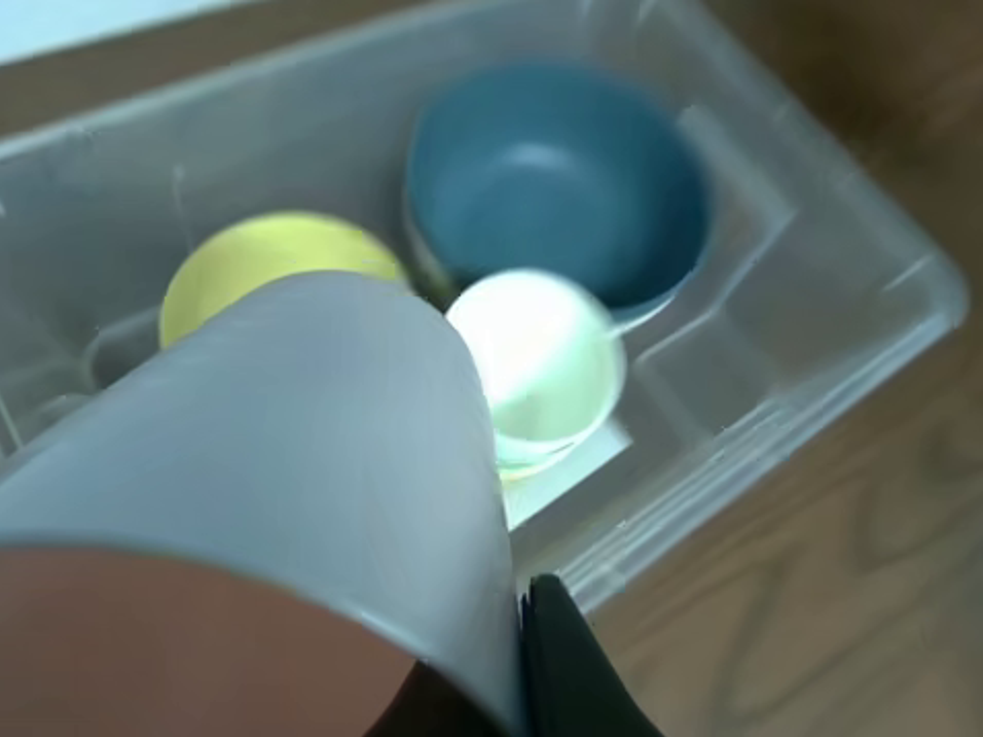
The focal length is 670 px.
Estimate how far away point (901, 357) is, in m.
0.30
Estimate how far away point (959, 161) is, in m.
0.56
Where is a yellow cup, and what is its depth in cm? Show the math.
Location: (276, 246)
Endpoints: (168, 293), (373, 238)
Size in pixels = √((373 − 168)² + (293 − 238)²) = 212 px
Physical size ≈ 10.2 cm
Distance from the camera = focal length × physical size / size in pixels = 670 × 10.2 / 212 = 32.2 cm
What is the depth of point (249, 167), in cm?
33.7
